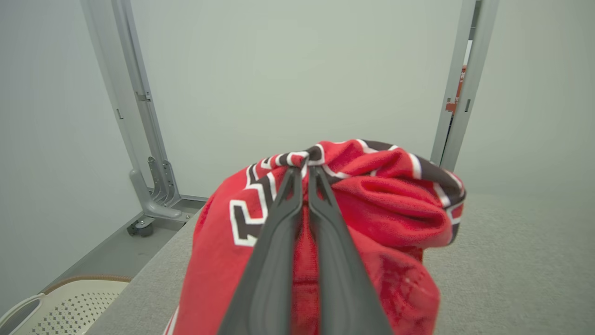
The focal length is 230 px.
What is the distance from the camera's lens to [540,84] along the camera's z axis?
0.550m

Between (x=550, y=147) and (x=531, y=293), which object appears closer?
(x=531, y=293)

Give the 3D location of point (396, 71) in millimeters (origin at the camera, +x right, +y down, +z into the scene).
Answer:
(267, -241, 615)

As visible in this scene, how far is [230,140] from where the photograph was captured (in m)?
0.813

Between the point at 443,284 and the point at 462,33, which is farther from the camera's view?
the point at 462,33

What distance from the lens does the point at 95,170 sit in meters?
0.678

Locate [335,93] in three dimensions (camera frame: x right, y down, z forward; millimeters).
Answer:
(111, -196, 673)

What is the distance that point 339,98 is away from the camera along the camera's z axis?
2.217 feet

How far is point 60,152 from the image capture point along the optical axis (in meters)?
0.581

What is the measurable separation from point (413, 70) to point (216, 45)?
1.893 ft

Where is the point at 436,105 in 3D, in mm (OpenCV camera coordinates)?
(386, -151, 627)

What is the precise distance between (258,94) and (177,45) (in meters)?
0.306

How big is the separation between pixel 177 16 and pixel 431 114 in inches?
31.78

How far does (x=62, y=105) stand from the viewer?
0.573 metres

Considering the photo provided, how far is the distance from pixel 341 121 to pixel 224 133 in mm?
413

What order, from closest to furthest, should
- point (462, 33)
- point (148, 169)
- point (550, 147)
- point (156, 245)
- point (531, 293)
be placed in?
1. point (531, 293)
2. point (462, 33)
3. point (550, 147)
4. point (156, 245)
5. point (148, 169)

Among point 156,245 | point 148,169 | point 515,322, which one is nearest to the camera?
point 515,322

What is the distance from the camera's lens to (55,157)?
571mm

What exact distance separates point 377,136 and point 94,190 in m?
0.886

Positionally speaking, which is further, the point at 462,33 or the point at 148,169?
the point at 148,169

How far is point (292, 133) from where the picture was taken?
0.751 meters

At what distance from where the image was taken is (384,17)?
0.572 m

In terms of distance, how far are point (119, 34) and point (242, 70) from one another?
42.9 centimetres
